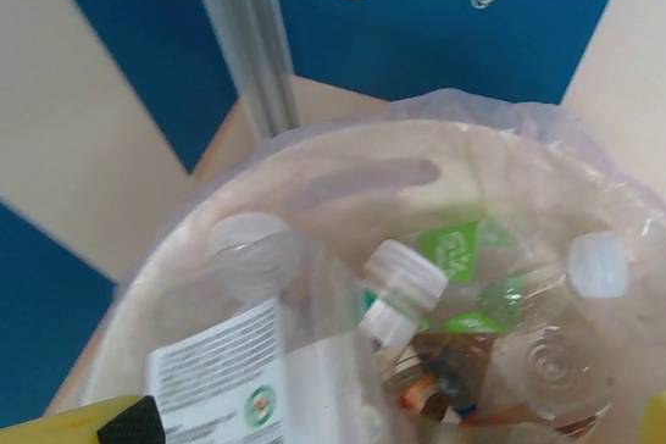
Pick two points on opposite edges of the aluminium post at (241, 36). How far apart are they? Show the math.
Physical span ≈ 5.7 cm
Opposite edges: (220, 45), (282, 21)
Apparent span = √((282 - 220)² + (45 - 21)²) = 66 px
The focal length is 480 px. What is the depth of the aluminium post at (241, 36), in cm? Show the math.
Depth = focal length · physical span / apparent span = 480 · 5.7 / 66 = 41.5 cm
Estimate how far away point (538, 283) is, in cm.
27.0
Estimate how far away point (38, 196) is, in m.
0.274
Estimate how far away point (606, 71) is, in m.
0.353
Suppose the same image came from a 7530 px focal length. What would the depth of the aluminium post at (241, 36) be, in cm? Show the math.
Depth = focal length · physical span / apparent span = 7530 · 5.7 / 66 = 650.3 cm
